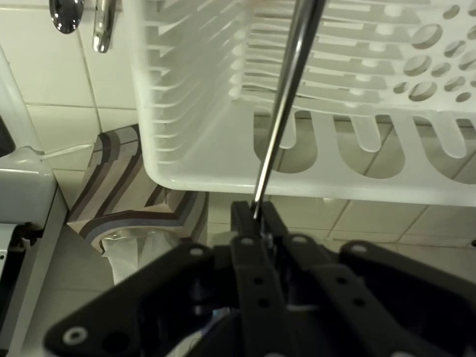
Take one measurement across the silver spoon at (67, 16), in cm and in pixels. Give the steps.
Physical size ≈ 2.5 cm
Opposite edges: (51, 16), (81, 16)
Size in the image = 81 − 51 = 30 px
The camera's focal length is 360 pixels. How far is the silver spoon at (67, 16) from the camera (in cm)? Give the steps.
Depth = focal length × physical size / size in the image = 360 × 2.5 / 30 = 30.0 cm
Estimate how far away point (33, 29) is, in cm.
35.2
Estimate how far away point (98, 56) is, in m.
0.369
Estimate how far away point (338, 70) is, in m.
0.336
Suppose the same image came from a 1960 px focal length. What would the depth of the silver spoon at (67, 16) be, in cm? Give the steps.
Depth = focal length × physical size / size in the image = 1960 × 2.5 / 30 = 163.3 cm
